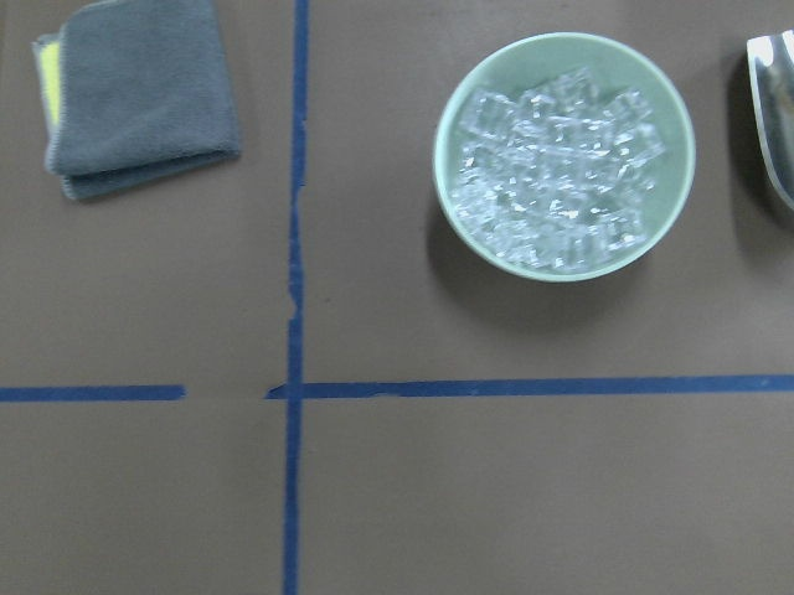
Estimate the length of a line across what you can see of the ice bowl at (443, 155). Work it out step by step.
Real size: about 13.7 cm
Edges: (433, 158), (695, 158)
Apparent size = 695 - 433 = 262 px
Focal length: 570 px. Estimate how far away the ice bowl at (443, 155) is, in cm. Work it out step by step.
Distance = focal length * real size / apparent size = 570 * 13.7 / 262 = 29.8 cm
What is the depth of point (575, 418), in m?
0.35
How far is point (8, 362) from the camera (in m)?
0.39
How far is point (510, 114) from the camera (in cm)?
33.2
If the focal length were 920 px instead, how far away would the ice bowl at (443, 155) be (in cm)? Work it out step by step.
Distance = focal length * real size / apparent size = 920 * 13.7 / 262 = 48.1 cm
